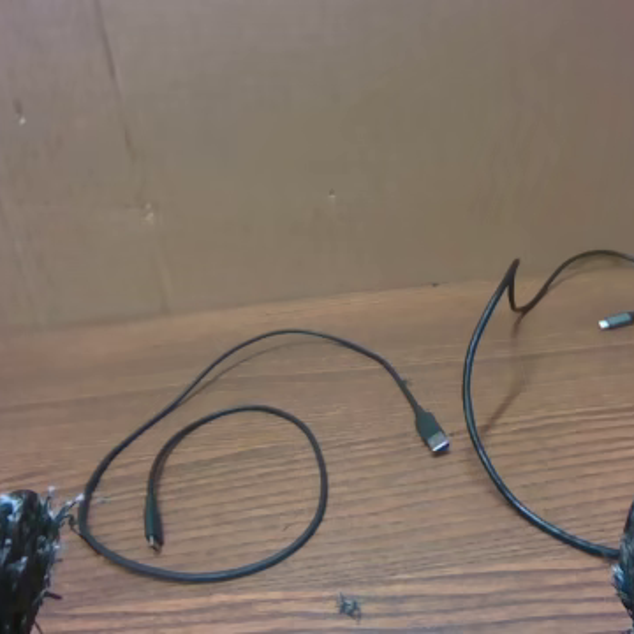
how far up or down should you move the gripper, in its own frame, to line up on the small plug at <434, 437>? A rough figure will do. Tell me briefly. It's 17 centimetres down.
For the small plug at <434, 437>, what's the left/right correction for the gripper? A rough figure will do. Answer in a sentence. Measured sideways from the fingers, the position of the small plug at <434, 437> is 6 centimetres right.
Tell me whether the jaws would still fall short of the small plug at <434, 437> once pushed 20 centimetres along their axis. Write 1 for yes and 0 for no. 1
